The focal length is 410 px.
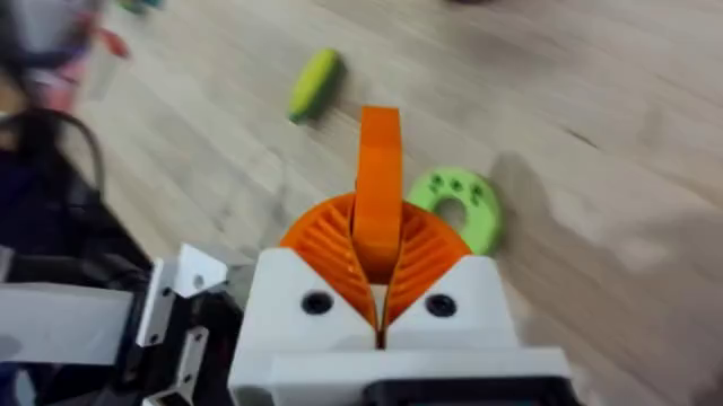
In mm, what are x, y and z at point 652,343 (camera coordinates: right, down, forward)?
(213, 109, 307)

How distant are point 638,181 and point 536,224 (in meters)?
0.083

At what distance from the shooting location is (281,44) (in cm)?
53.4

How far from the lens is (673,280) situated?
0.304 metres

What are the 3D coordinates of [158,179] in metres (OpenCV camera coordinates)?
(-0.328, -0.027, 0.652)

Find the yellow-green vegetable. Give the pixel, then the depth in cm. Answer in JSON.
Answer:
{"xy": [313, 82], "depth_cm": 46.1}

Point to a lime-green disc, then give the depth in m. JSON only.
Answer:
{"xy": [459, 203], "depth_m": 0.393}

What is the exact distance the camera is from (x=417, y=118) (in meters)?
0.426

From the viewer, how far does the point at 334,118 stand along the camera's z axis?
0.481 metres

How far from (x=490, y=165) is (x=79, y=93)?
0.824 metres

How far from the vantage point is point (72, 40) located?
0.898 meters

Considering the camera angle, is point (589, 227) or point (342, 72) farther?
point (342, 72)

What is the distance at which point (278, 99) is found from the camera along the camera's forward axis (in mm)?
530

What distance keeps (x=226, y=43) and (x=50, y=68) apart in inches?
24.08

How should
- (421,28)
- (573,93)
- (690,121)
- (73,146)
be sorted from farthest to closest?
(73,146)
(421,28)
(573,93)
(690,121)

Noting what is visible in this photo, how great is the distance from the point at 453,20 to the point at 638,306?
0.303 m

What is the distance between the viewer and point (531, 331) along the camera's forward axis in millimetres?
352

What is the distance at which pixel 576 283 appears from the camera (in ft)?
1.106

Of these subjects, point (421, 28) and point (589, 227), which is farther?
point (421, 28)
